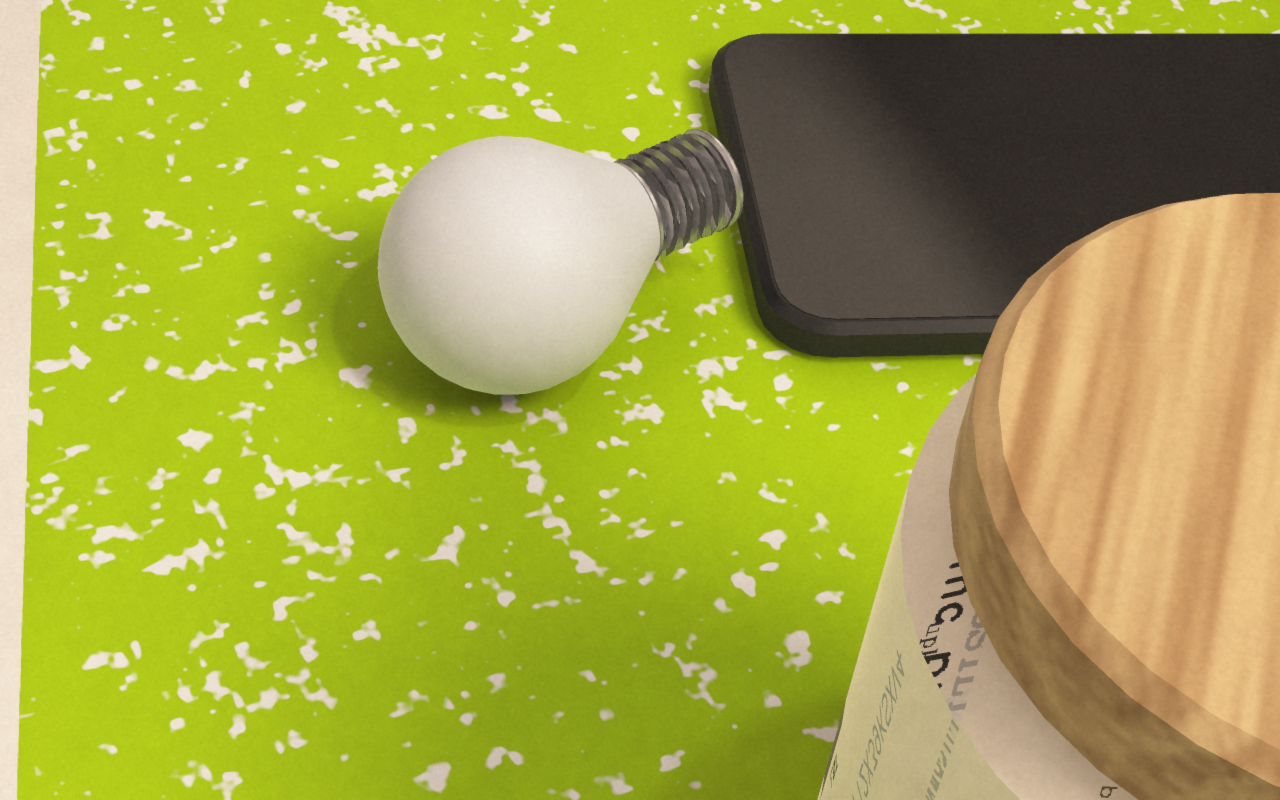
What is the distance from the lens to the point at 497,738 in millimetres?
320

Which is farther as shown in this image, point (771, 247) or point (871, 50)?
point (871, 50)

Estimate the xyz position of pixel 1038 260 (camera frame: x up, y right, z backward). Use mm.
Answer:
(23, 65, -384)

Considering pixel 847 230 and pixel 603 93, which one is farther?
pixel 603 93

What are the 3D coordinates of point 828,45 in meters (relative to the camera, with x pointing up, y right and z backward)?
(0.063, 0.033, -0.417)

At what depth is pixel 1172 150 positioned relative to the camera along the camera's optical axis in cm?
40.7

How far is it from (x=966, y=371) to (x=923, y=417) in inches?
0.52

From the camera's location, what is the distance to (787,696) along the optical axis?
330mm

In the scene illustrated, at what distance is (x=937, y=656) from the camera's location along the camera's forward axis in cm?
22.1

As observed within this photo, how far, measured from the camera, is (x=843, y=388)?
0.372 metres

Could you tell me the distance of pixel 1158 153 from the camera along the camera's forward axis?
40.6cm

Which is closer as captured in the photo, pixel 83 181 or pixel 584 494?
pixel 584 494

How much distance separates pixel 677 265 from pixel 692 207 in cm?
2.4

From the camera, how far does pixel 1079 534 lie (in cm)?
20.7

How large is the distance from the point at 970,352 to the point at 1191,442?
0.530ft

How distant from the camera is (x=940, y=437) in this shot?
0.784ft

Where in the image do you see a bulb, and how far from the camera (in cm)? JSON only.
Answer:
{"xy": [540, 251], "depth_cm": 33.6}

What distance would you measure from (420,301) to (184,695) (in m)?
0.065
